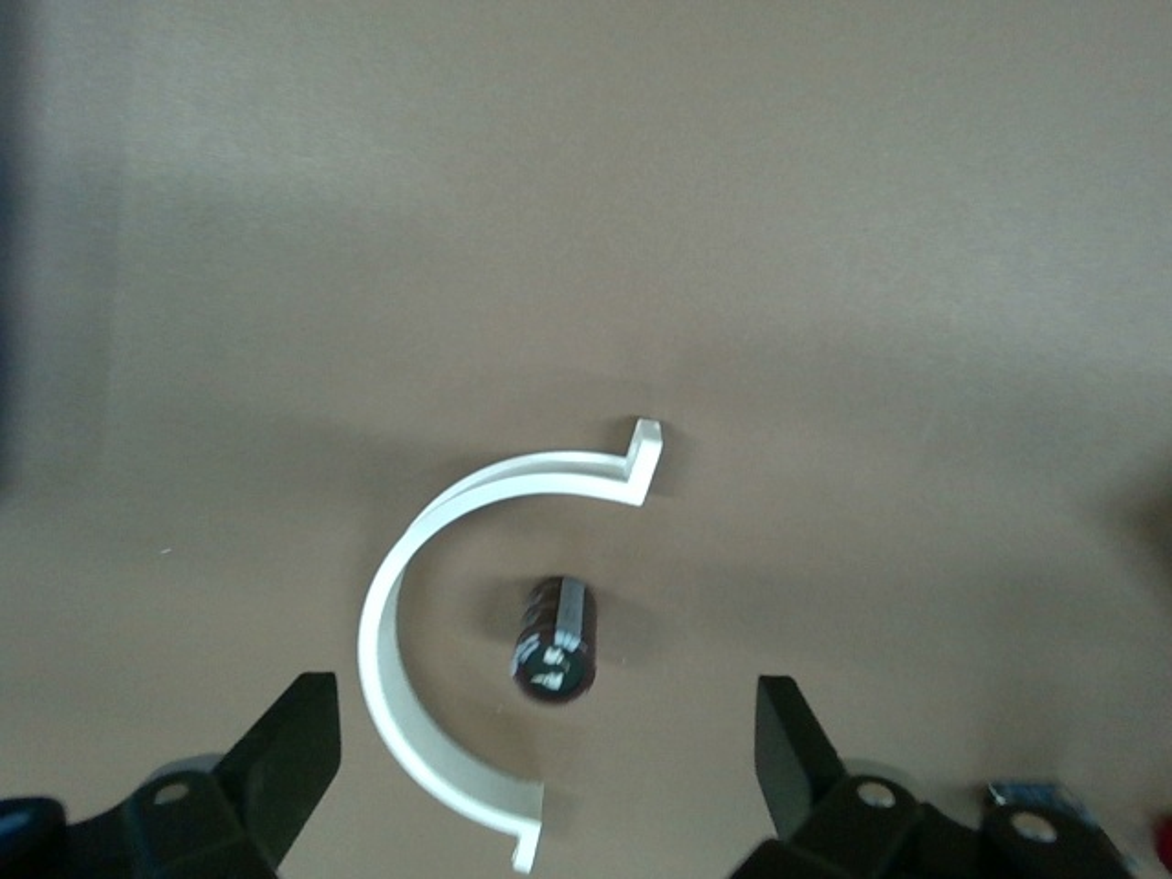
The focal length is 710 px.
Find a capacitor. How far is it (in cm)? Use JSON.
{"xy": [555, 645], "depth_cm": 24.4}
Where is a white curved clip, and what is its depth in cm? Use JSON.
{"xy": [499, 801], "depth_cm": 29.6}
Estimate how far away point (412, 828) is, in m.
0.322
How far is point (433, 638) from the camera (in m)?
0.296
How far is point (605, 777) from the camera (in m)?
0.311
